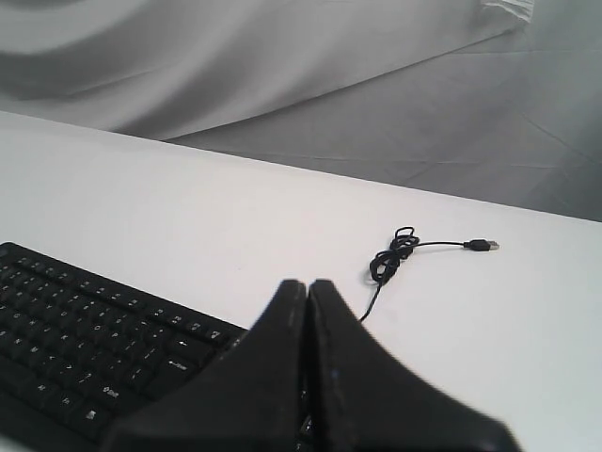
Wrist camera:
the keyboard at (x=85, y=348) depth = 35.3 cm
the point at (x=328, y=183) camera distance = 67.5 cm
distance the keyboard at (x=85, y=348) to the point at (x=360, y=353) = 33.4 cm
distance camera to the point at (x=427, y=175) = 100.4 cm
depth separation the point at (x=360, y=353) to the point at (x=135, y=133) = 107.8 cm
the point at (x=513, y=349) depth estimate = 38.7 cm
d(the point at (x=513, y=349), the point at (x=135, y=133)) = 101.3 cm
